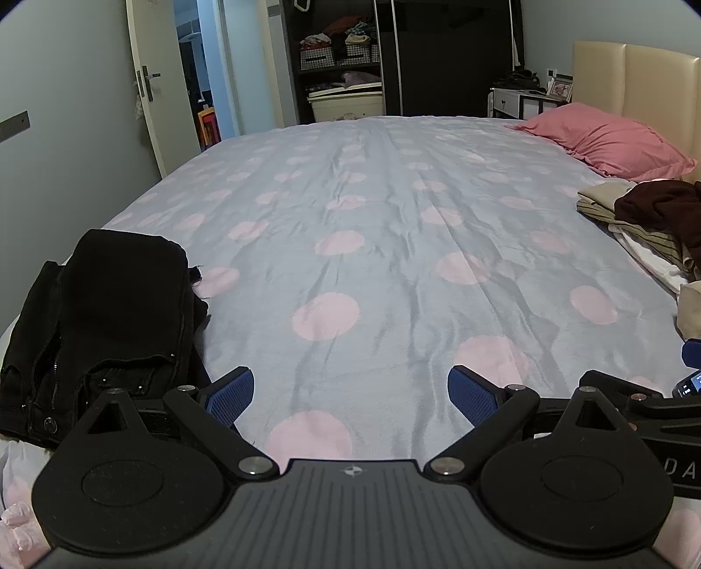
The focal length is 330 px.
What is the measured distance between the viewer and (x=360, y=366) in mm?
294

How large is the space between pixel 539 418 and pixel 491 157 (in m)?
0.855

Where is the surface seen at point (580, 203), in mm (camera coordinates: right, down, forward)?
(427, -173, 502)

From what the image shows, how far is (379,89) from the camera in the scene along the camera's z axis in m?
1.968

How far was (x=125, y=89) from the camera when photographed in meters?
1.227

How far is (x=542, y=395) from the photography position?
24.6cm

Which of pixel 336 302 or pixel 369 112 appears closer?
pixel 336 302

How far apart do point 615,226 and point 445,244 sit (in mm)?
328

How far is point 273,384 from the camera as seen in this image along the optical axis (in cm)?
28.6

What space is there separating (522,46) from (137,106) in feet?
8.163

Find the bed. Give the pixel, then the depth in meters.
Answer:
(373, 210), 0.541 meters

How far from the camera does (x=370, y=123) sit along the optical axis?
48.22 inches

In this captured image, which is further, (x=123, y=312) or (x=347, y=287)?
(x=347, y=287)

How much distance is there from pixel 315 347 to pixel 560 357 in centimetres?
24.1

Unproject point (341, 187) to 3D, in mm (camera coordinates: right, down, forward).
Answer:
(-25, -214, 636)

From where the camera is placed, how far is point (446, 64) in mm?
1749

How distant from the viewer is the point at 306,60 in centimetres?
190.4

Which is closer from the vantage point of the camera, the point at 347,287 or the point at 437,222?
the point at 347,287
